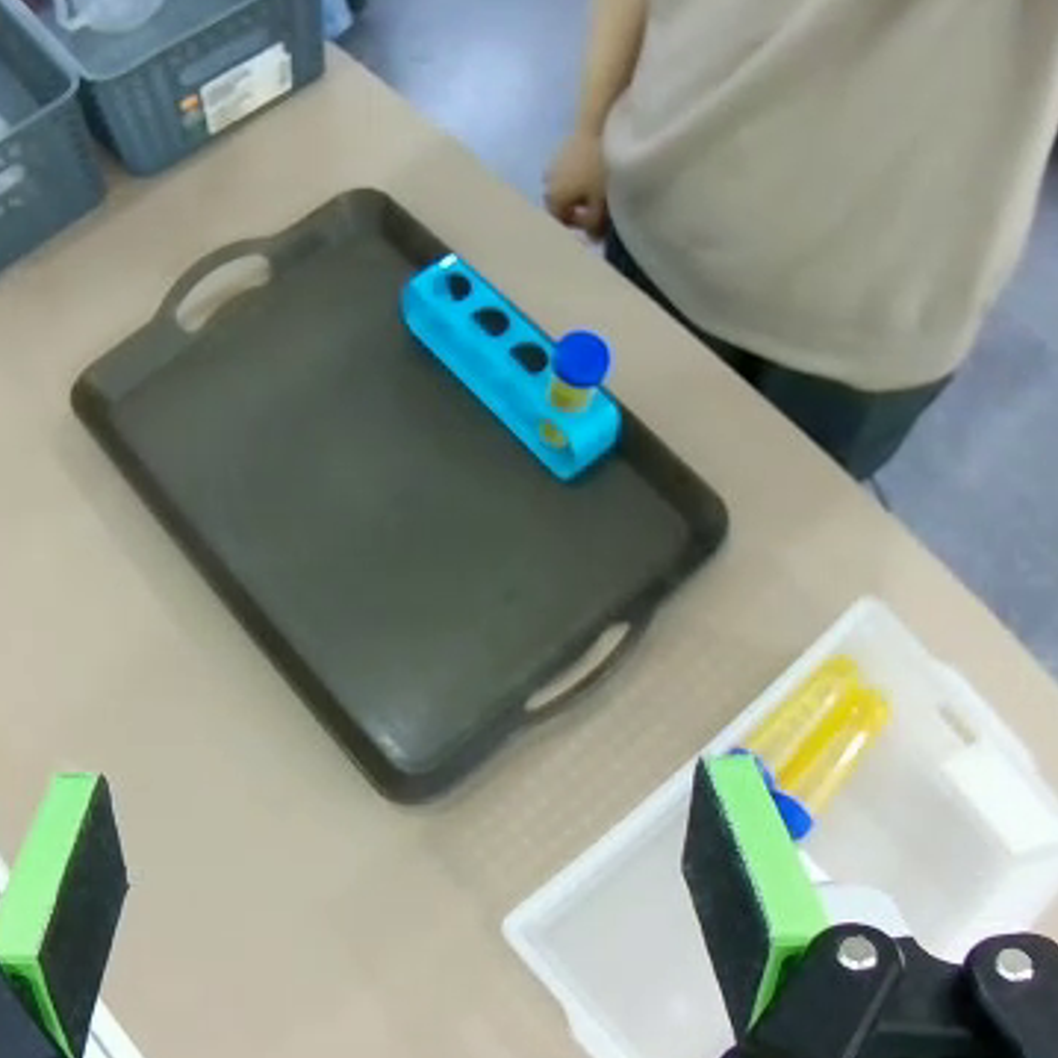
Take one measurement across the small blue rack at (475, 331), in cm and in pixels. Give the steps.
Physical size ≈ 17.7 cm
Edge pixels: (419, 272), (603, 455)
Size in pixels = sqrt((603 - 419)^2 + (455 - 272)^2) = 260 px
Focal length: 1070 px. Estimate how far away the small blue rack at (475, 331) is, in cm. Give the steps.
Distance = focal length * physical size / size in pixels = 1070 * 17.7 / 260 = 72.8 cm
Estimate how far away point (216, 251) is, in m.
0.776
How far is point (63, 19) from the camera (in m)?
0.918
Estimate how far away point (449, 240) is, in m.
0.809
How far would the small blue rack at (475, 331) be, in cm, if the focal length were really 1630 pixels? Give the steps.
Distance = focal length * physical size / size in pixels = 1630 * 17.7 / 260 = 111.0 cm
